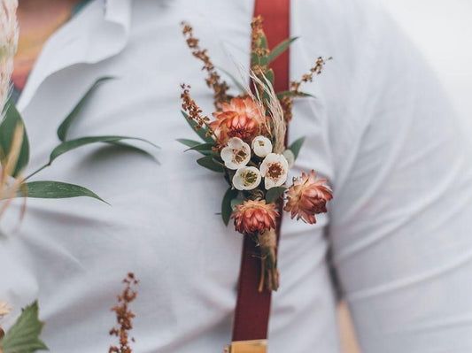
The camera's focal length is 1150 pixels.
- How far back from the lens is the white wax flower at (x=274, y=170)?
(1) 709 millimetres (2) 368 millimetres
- 1
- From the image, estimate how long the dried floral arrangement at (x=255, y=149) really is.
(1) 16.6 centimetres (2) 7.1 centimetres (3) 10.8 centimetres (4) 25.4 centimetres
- 1
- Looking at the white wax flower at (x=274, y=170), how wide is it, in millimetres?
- 20 millimetres.
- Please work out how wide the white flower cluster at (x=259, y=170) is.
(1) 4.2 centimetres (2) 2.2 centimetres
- 1
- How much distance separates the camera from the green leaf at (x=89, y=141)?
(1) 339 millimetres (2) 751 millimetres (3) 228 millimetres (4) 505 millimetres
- 2
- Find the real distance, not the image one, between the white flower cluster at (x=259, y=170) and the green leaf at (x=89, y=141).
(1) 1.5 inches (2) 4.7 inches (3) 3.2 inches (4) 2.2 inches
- 2
